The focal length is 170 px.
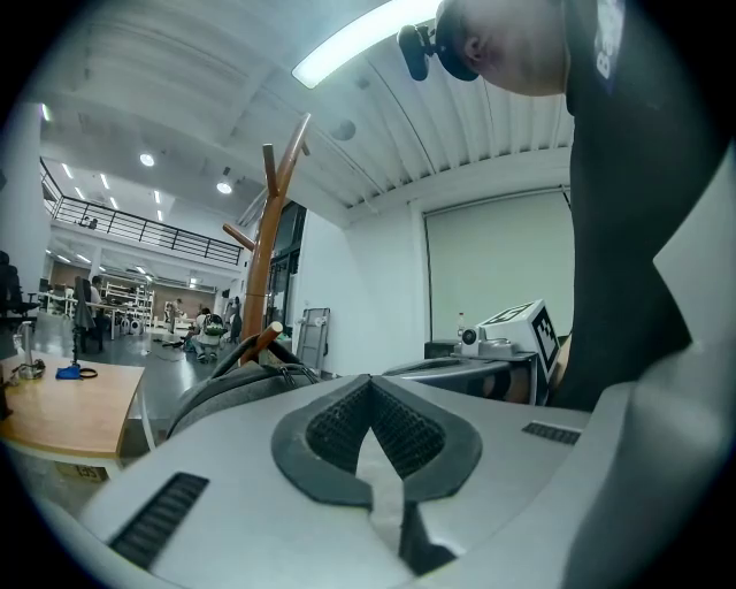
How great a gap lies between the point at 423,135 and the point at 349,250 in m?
1.722

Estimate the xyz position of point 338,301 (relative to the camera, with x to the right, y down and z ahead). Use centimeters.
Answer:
(-43.1, 13.3, 242.6)

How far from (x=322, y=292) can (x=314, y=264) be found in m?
0.581

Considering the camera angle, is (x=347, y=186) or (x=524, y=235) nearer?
(x=524, y=235)

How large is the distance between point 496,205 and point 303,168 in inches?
89.65

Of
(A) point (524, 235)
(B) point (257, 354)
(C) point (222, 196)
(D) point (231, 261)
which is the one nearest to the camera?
(B) point (257, 354)

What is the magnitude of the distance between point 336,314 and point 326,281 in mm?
576

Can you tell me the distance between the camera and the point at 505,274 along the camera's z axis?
4.934ft

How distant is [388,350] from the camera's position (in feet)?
6.292

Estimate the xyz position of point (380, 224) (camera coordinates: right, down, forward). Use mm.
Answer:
(151, -939, 2305)

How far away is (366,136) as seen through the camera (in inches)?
53.07

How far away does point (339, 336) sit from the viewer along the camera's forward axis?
2.303 meters

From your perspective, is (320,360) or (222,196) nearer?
(320,360)

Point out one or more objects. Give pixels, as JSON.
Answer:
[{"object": "backpack", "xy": [236, 387]}]

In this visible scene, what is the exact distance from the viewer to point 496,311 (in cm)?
150.6

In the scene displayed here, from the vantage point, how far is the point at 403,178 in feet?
6.365

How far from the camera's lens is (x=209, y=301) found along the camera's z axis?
14.320 ft

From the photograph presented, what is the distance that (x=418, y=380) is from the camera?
0.110m
